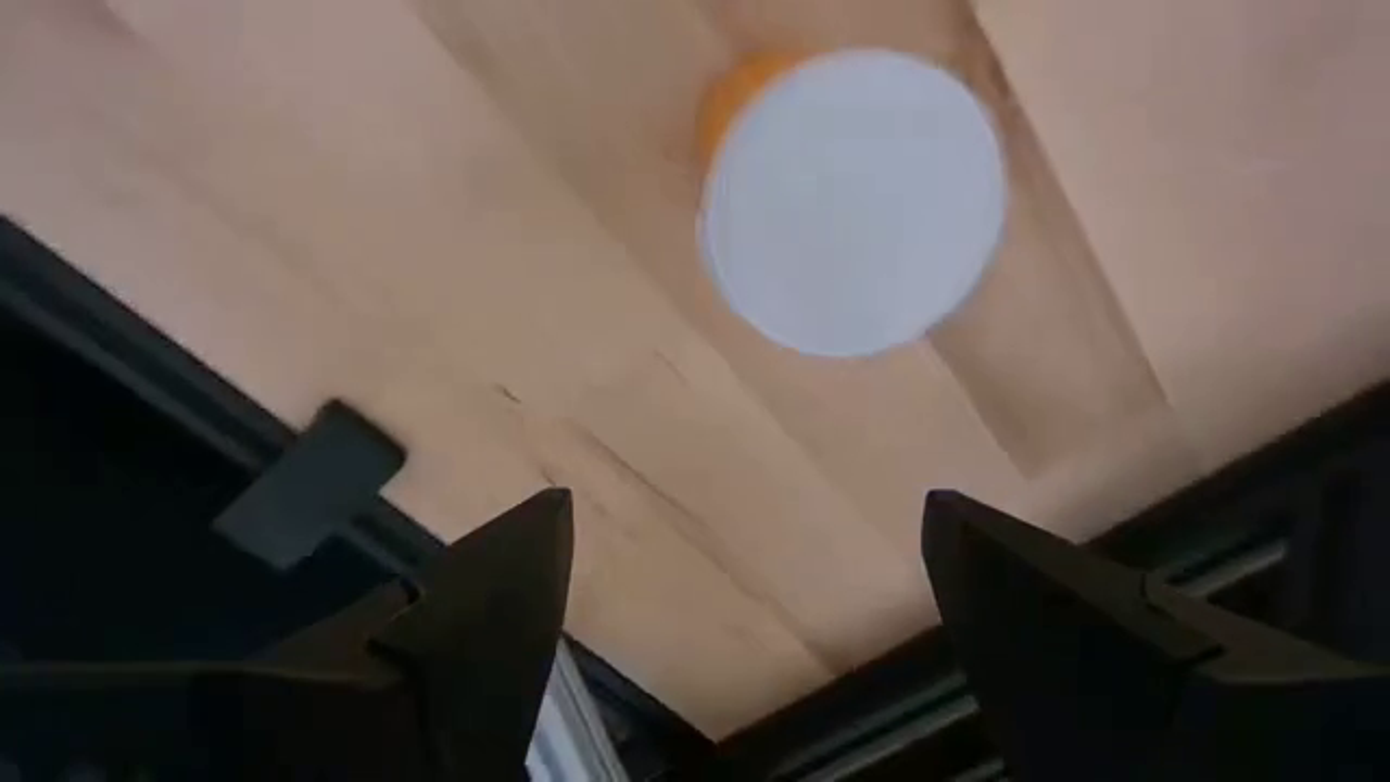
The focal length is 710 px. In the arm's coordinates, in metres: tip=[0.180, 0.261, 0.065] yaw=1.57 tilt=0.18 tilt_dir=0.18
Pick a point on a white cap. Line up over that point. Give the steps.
White cap: at (852, 200)
Going straight down, the gripper lands at: (720, 302)
Offset right in the image: about 0.015 m
Offset up in the image: about 0.042 m
Image right, in the arm's axes = (cos(yaw), sin(yaw)) = (cos(1.57), sin(1.57)) = (0.001, 1.000)
Image up, in the arm's axes = (-sin(yaw), cos(yaw)) = (-1.000, 0.001)
Move = offset right * image right + offset up * image up = 0.015 * (0.001, 1.000) + 0.042 * (-1.000, 0.001) = (-0.042, 0.015) m
Target = tip + move = (0.180, 0.261) + (-0.042, 0.015) = (0.138, 0.276) m
Distance to move = sqrt((-0.042)^2 + 0.015^2) = 0.045 m
Lined up before the move (within 0.02 m)? 0.045 >= 0.02, so no
